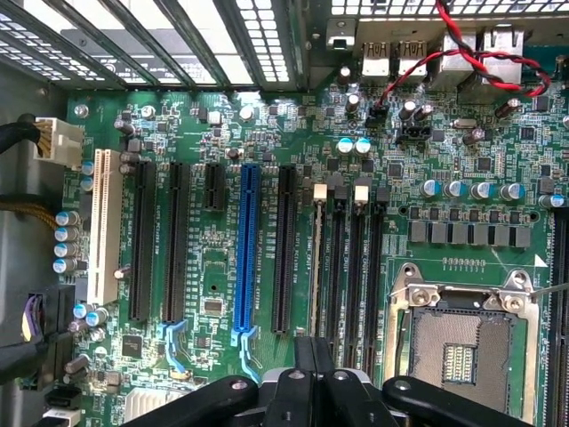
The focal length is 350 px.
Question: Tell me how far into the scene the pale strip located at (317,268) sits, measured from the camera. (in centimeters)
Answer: 19.0

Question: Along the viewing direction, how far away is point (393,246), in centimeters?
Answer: 18.9

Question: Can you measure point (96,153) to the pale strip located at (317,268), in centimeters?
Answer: 13.6

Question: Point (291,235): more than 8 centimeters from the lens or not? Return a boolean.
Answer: true

